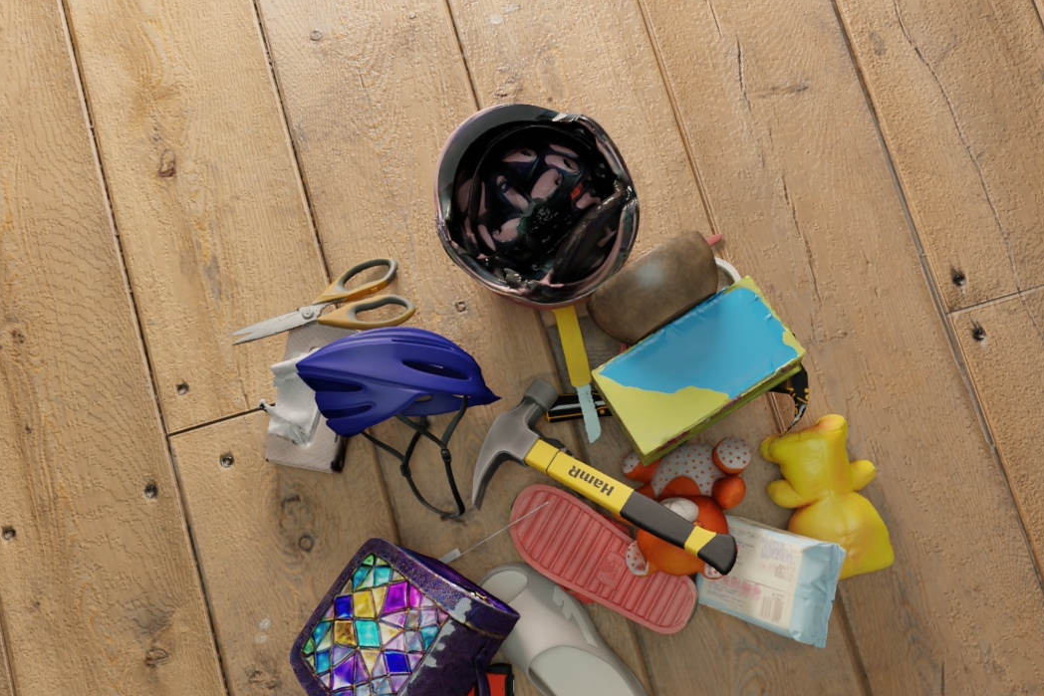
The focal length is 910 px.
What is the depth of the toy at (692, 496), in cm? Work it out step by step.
Opposite edges: (689, 442), (688, 575)
Actual size parallel to the image plane: about 15.4 cm
Apparent size = sqrt((689 - 688)^2 + (575 - 442)^2) = 133 px
Depth = focal length * actual size / apparent size = 910 * 15.4 / 133 = 105.4 cm
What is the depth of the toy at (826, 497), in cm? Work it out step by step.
Opposite edges: (819, 418), (877, 571)
Actual size parallel to the image plane: about 19.4 cm
Apparent size = sqrt((877 - 819)^2 + (571 - 418)^2) = 164 px
Depth = focal length * actual size / apparent size = 910 * 19.4 / 164 = 107.6 cm
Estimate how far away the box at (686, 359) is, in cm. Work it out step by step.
Opposite edges: (618, 420), (780, 319)
Actual size parallel to the image plane: about 22.0 cm
Apparent size = sqrt((780 - 618)^2 + (420 - 319)^2) = 191 px
Depth = focal length * actual size / apparent size = 910 * 22.0 / 191 = 104.8 cm
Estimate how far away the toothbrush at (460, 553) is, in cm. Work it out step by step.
Opposite edges: (442, 562), (547, 501)
Actual size parallel to the image plane: about 14.3 cm
Apparent size = sqrt((547 - 442)^2 + (562 - 501)^2) = 121 px
Depth = focal length * actual size / apparent size = 910 * 14.3 / 121 = 107.5 cm
